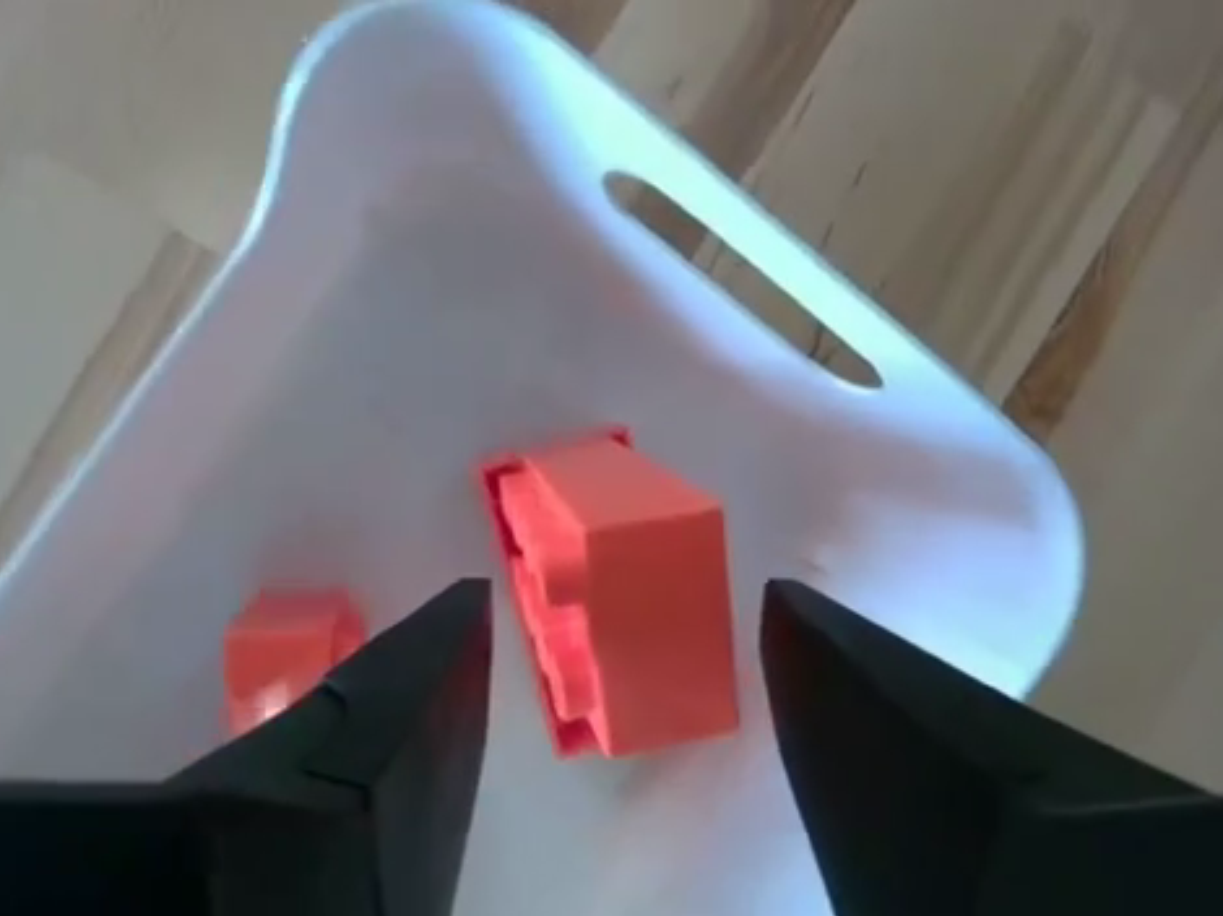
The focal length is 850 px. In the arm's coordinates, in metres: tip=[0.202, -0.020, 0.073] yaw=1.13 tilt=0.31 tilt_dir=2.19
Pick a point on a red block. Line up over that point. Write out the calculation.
Red block: pixel (618, 623)
Going straight down, the gripper lands at: (640, 622)
Gap right in the image ≈ -0.004 m
Gap up in the image ≈ 0.001 m
Image right, in the arm's axes = (cos(yaw), sin(yaw)) = (cos(1.13), sin(1.13)) = (0.427, 0.904)
Image up, in the arm's axes = (-sin(yaw), cos(yaw)) = (-0.904, 0.427)
Move = gap right × image right + gap up × image up = -0.004 × (0.427, 0.904) + 0.001 × (-0.904, 0.427) = (-0.003, -0.003) m
New position = tip + move = (0.202, -0.020) + (-0.003, -0.003) = (0.199, -0.023) m
Length of the move = √((-0.003)² + (-0.003)²) = 0.004 m
Lined up already (within 0.02 m)? 0.004 < 0.02, so yes
